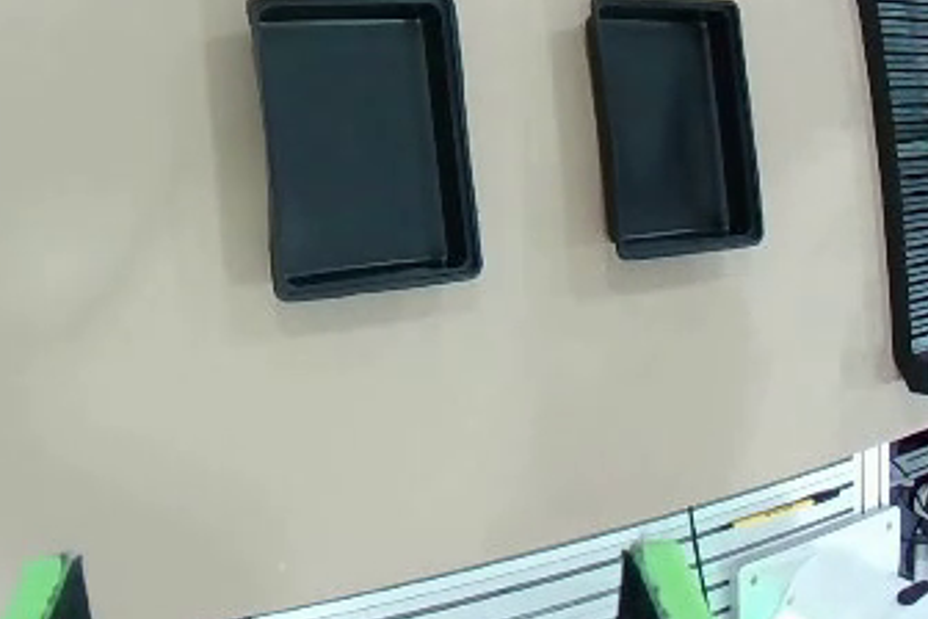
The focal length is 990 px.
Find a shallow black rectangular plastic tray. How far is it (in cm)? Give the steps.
Location: (357, 64)
Edge pixels: (266, 147), (464, 130)
Size in the image = √((464 - 266)² + (147 - 130)²) = 199 px
Real size ≈ 12.9 cm
Distance = focal length · real size / size in the image = 990 · 12.9 / 199 = 64.2 cm
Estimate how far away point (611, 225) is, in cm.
67.7
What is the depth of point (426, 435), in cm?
65.8
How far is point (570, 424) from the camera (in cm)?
69.4
